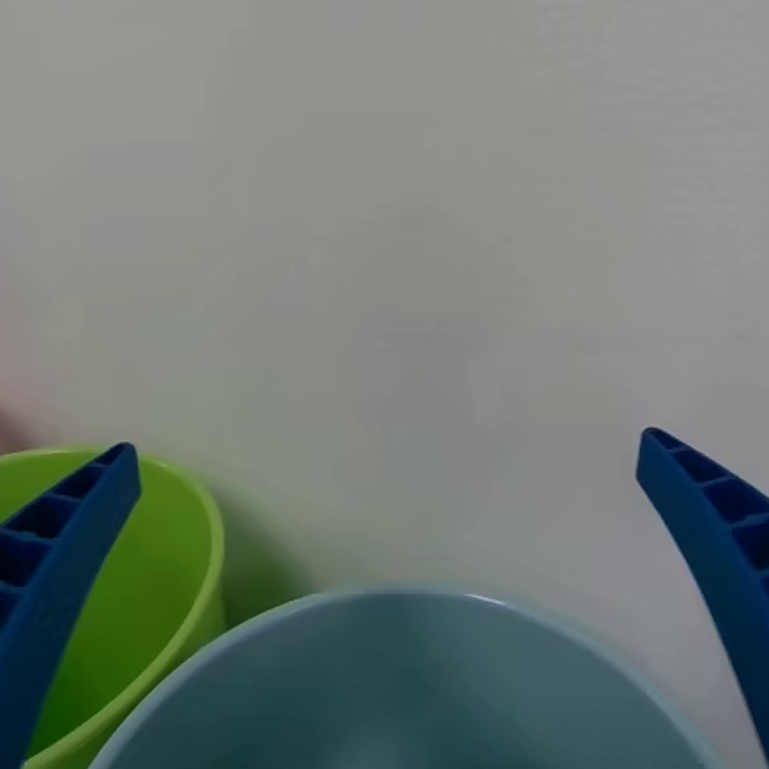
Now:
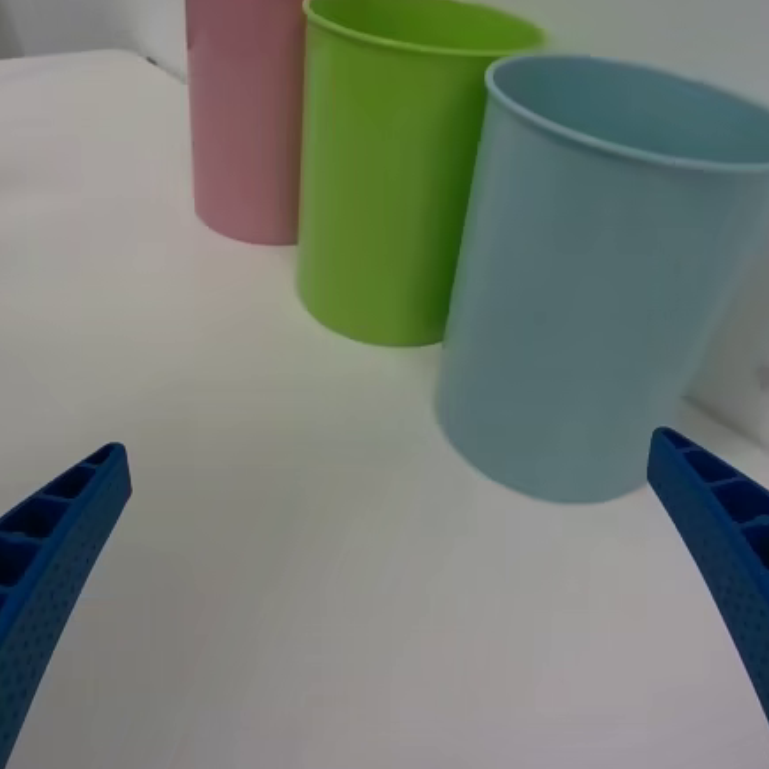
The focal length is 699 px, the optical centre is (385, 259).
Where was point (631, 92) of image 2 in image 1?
[384, 638]
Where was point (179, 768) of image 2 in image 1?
out of view
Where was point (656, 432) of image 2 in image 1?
on the gripper
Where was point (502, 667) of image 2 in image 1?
out of view
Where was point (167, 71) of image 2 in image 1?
out of view
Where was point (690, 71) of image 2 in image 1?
[469, 535]
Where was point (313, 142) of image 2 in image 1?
out of view
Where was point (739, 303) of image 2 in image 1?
out of view
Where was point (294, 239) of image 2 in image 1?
out of view
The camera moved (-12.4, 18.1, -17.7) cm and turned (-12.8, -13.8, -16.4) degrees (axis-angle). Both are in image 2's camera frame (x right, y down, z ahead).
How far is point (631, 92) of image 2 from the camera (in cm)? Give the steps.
In image 1: (384, 638)
Lens distortion: small
Corrected for the turn = (384, 638) rotated by (12.8, 13.8, 16.4) degrees = (467, 468)
Shift in y = 468 - 92 = 376 px
Pixels from centre = 468 - 259 = 209 px
Depth = (focal length * move down - pixels from centre * move ahead) / shift = (699 * 18.1 - 209 * (-17.7)) / 376 = (12651.9 - (-3699.3)) / 376 = 16351.2 / 376 = 43.5 cm
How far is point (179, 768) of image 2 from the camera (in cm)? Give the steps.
In image 1: out of view, so can't triangulate
Estimated depth ≈ 27.2 cm
